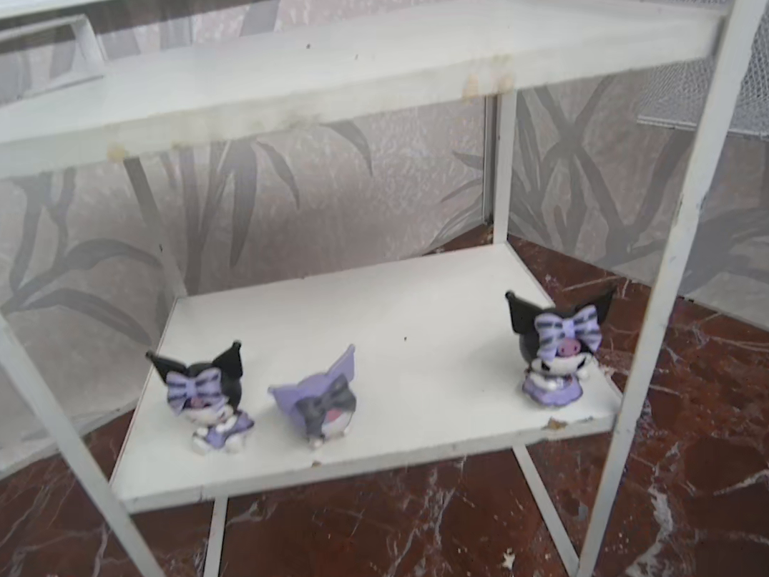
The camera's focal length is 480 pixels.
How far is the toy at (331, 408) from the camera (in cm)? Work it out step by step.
True size ≈ 3.4 cm
Opposite edges: (314, 375), (345, 433)
Size in the image = √((345 - 314)² + (433 - 375)²) = 66 px
Depth = focal length × true size / size in the image = 480 × 3.4 / 66 = 24.7 cm
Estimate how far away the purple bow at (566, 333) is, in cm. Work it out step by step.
True size ≈ 2.9 cm
Opposite edges: (539, 338), (599, 328)
Size in the image = √((599 - 539)² + (338 - 328)²) = 61 px
Depth = focal length × true size / size in the image = 480 × 2.9 / 61 = 22.8 cm
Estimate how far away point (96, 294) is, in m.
0.543
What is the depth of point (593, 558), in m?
0.333
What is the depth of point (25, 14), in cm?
39.4
